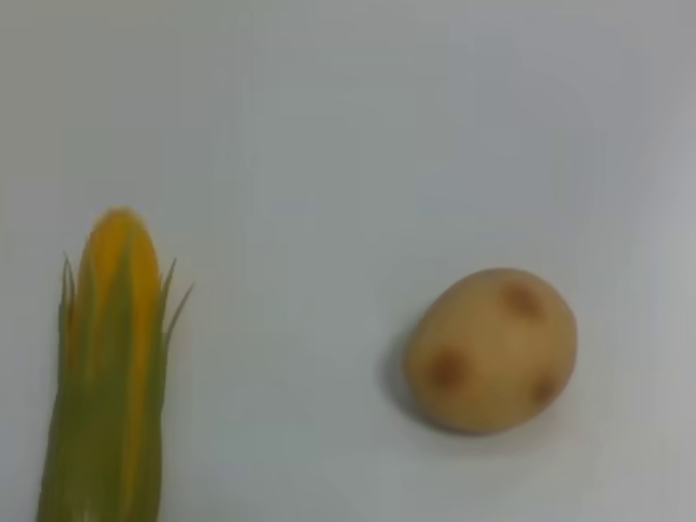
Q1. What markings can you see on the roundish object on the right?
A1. It has a few blurry brown spots on its surface.

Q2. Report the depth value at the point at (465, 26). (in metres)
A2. Looks like 0.582 meters.

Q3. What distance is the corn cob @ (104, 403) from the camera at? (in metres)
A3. Depth: 0.396 meters.

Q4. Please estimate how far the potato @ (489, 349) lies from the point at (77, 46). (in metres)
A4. Just about 0.349 meters.

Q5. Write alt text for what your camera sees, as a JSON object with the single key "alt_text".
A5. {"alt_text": "An ear of corn in its husk and a potato-like object lying apart on a plain pale surface."}

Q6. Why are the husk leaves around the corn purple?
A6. They aren't purple; they're green.

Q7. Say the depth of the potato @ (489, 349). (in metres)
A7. That's 0.387 meters.

